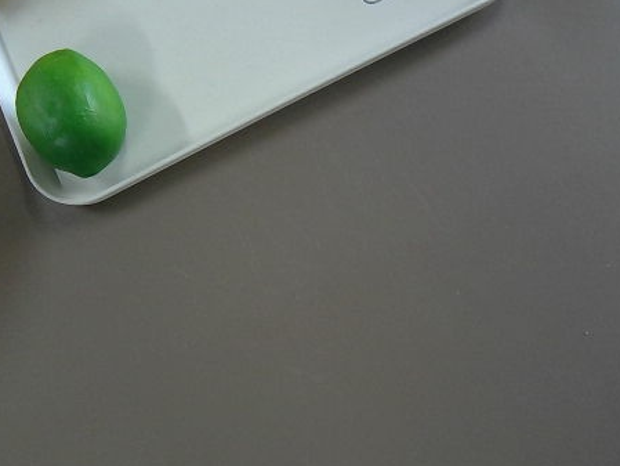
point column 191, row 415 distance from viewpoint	34.5 cm
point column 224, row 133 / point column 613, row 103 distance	21.3 cm
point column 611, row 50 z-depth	35.1 cm
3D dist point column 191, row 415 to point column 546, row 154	23.7 cm
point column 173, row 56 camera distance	38.1 cm
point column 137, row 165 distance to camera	37.2 cm
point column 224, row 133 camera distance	36.3 cm
